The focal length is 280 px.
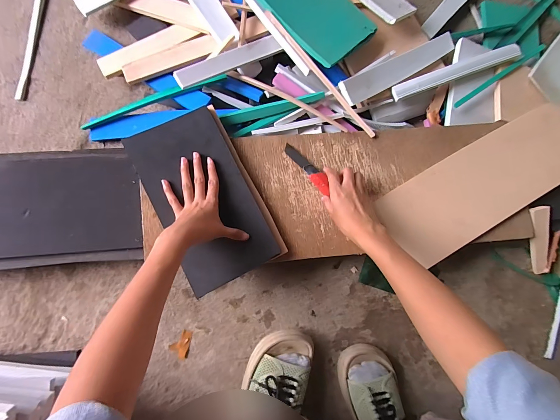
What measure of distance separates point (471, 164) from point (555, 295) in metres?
0.351

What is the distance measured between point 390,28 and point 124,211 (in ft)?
2.046

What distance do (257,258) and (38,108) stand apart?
51.6 centimetres

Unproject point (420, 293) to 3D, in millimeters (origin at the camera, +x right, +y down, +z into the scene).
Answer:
(164, 98, 330)

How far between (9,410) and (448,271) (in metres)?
0.706

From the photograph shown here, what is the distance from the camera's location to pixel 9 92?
54.1 centimetres

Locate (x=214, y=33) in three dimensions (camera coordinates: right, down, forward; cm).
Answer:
(-12.5, -33.5, 53.2)

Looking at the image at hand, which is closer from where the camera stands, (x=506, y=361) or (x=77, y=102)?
(x=506, y=361)

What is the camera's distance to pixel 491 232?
0.515 meters

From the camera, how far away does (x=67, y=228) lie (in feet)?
1.543

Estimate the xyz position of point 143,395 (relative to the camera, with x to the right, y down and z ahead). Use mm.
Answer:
(-239, 325, 493)

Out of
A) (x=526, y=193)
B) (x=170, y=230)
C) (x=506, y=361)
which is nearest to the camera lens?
(x=506, y=361)

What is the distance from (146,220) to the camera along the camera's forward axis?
473mm

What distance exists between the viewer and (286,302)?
54.4 centimetres

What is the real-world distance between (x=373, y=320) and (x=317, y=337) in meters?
0.121

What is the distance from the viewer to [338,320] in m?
0.550

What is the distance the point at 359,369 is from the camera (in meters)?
0.508

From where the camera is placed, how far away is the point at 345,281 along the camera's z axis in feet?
1.837

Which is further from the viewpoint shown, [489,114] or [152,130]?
[489,114]

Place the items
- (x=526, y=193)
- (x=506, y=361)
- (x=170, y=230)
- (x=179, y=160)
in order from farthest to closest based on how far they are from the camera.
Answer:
(x=526, y=193), (x=179, y=160), (x=170, y=230), (x=506, y=361)

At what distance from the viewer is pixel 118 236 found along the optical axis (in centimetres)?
47.4

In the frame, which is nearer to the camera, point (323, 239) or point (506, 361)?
point (506, 361)

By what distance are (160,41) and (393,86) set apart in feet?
1.519
